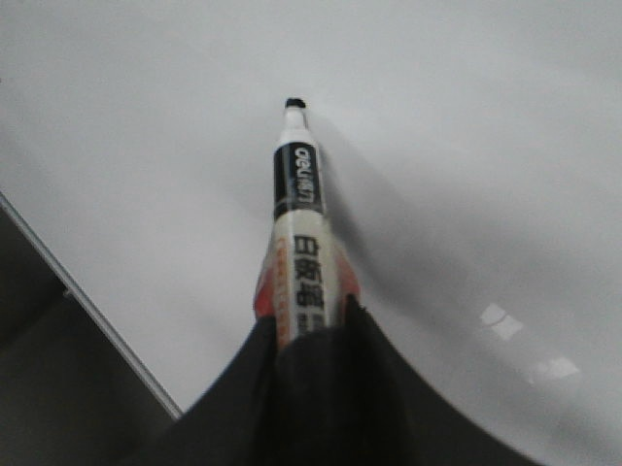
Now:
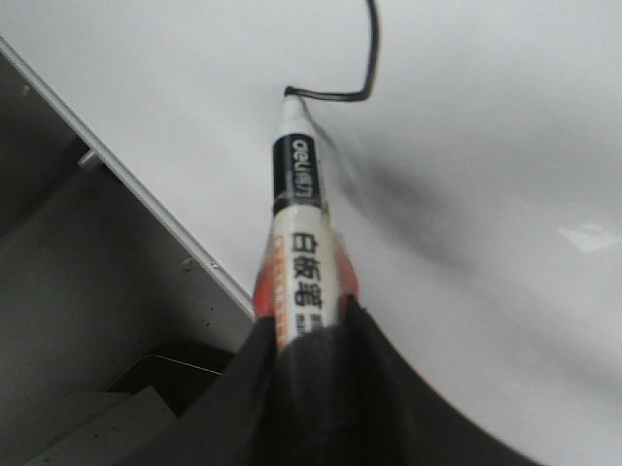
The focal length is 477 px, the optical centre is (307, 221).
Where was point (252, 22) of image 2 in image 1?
[231, 274]
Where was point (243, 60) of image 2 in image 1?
[224, 293]
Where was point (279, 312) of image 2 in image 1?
moved
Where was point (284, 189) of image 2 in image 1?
moved
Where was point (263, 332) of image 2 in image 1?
on the gripper
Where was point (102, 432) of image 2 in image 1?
out of view
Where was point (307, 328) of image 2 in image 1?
moved
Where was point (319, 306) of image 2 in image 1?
moved
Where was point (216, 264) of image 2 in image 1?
hidden
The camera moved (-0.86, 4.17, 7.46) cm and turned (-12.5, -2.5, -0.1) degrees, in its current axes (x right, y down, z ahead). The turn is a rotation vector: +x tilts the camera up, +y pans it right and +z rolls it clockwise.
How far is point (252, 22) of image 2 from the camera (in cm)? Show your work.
Match in image 1: (231, 274)
Lens distortion: small
Corrected for the turn = (231, 274) rotated by (12.5, 2.5, 0.1) degrees = (252, 169)
Disparity in y = 169 - 22 = 147 px
Pixels from centre = 169 - 221 = -52 px
Depth = (focal length * move down - pixels from centre * move ahead) / disparity = (477 * 4.17 - (-52) * 7.46) / 147 = (1989.09 - (-387.92)) / 147 = 2377.01 / 147 = 16.2 cm
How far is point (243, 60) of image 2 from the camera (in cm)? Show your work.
Match in image 1: (224, 293)
Lens distortion: small
Corrected for the turn = (224, 293) rotated by (12.5, 2.5, 0.1) degrees = (246, 188)
Disparity in y = 188 - 60 = 128 px
Pixels from centre = 188 - 221 = -33 px
Depth = (focal length * move down - pixels from centre * move ahead) / disparity = (477 * 4.17 - (-33) * 7.46) / 128 = (1989.09 - (-246.18)) / 128 = 2235.27 / 128 = 17.5 cm
